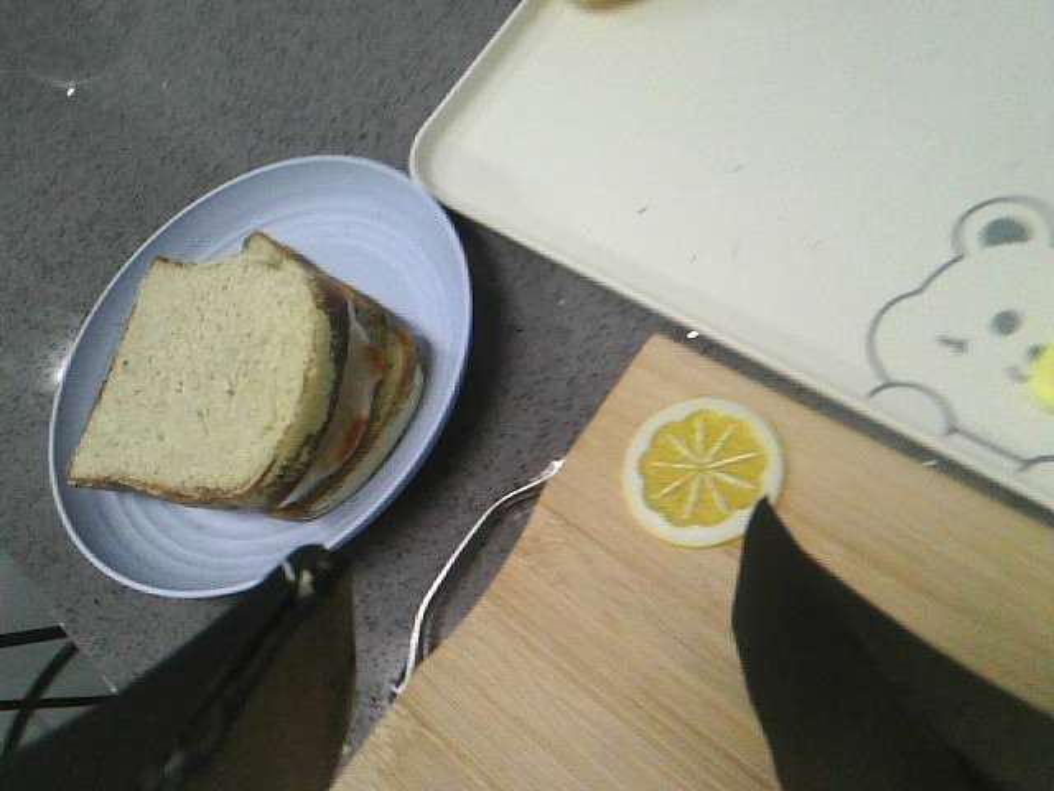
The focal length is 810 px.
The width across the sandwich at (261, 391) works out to 10.5 centimeters.
